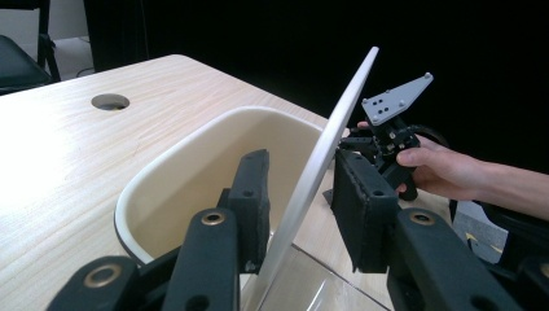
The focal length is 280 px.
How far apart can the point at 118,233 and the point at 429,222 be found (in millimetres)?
107

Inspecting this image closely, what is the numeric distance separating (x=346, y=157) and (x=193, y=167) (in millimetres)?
109

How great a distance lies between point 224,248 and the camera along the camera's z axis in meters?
0.061

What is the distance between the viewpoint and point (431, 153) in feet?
1.063

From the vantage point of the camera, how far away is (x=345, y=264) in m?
0.297

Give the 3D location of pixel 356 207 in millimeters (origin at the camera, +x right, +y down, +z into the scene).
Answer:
(23, 15, 81)

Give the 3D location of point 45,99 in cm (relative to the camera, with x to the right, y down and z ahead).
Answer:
(-31.3, -7.7, 38.1)

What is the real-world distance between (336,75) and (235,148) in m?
0.793

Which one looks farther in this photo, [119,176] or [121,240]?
[119,176]

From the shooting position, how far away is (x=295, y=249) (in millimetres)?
296

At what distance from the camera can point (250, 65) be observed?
109.3 cm

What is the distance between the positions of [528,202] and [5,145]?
603 mm

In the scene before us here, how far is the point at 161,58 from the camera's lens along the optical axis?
1.905 ft

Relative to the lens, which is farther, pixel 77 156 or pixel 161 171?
pixel 77 156

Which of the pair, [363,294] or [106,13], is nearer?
[363,294]

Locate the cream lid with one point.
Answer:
(324,169)

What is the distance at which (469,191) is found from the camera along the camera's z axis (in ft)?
1.151

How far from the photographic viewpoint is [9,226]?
0.236 metres
